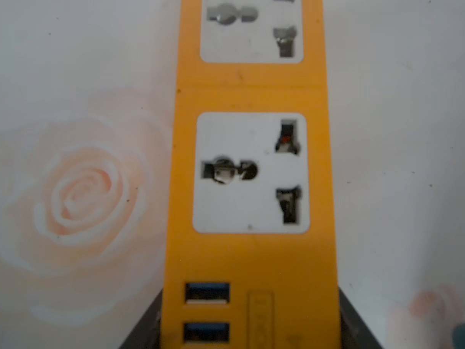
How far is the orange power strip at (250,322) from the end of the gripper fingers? 29 mm
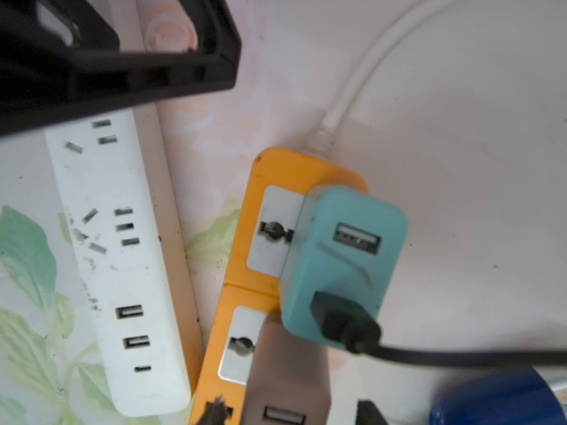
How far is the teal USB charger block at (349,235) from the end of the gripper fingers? 54 mm
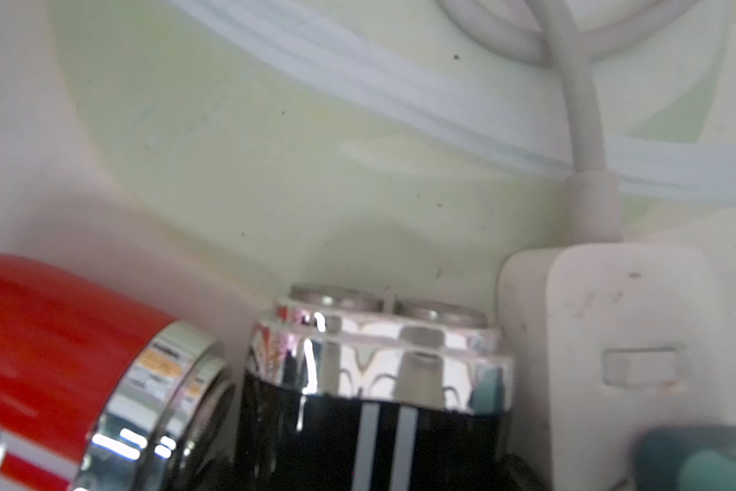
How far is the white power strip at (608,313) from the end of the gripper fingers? 64 mm
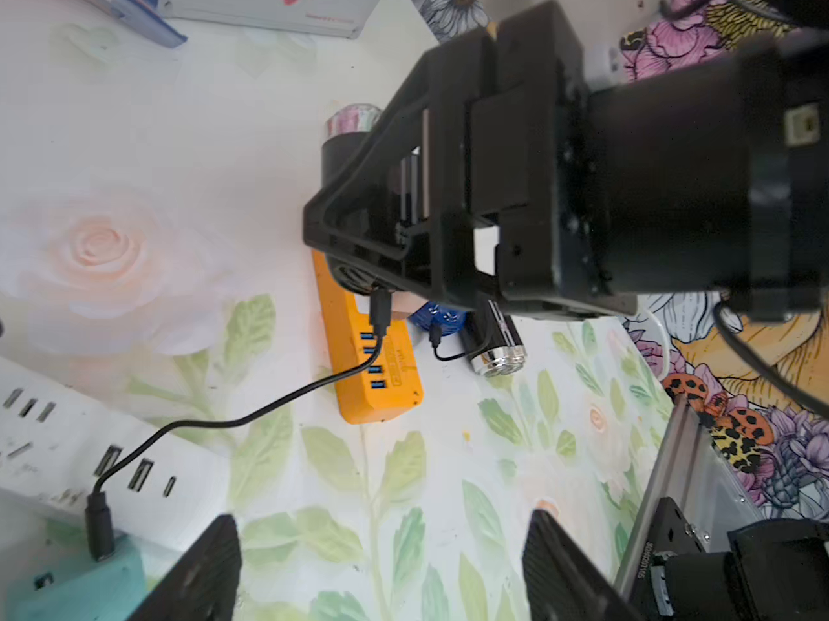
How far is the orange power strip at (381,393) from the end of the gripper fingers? 183 mm
